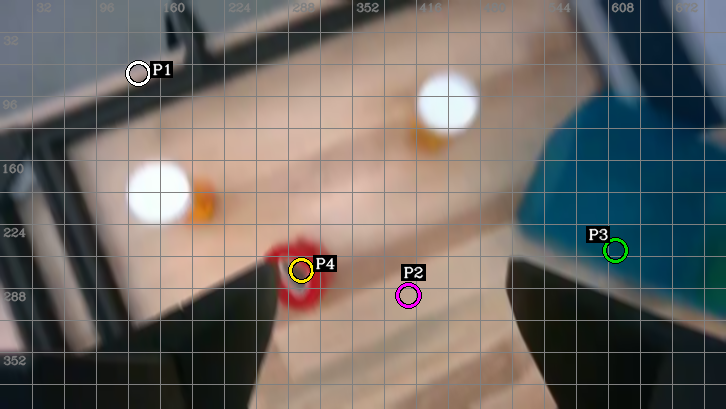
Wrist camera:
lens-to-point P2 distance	33 cm
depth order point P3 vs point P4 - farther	point P3
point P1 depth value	33 cm
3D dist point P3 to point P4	29 cm
